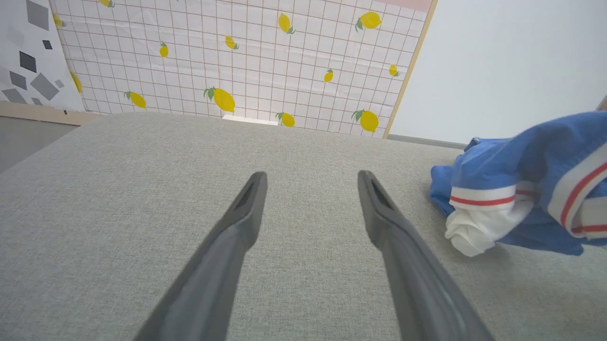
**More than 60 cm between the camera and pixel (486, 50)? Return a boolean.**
true

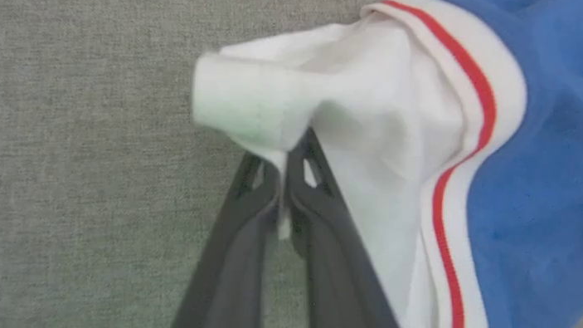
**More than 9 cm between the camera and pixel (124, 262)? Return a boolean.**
true

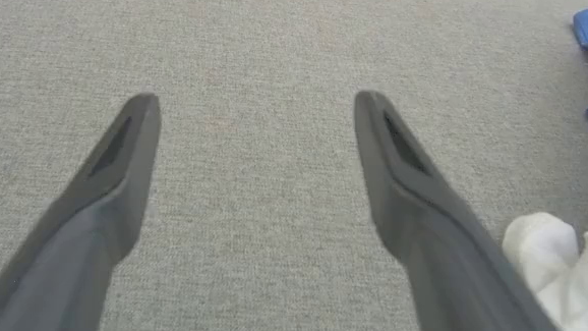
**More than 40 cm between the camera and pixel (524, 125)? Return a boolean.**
false

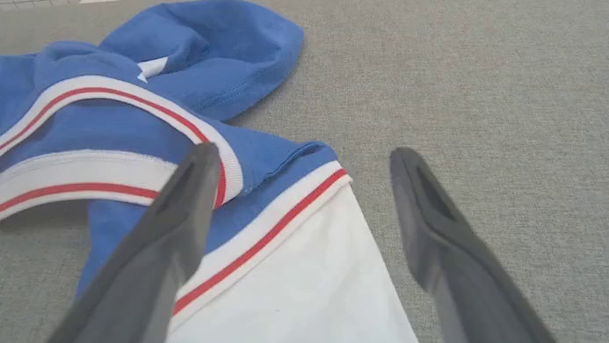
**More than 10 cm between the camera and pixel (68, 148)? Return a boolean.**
true

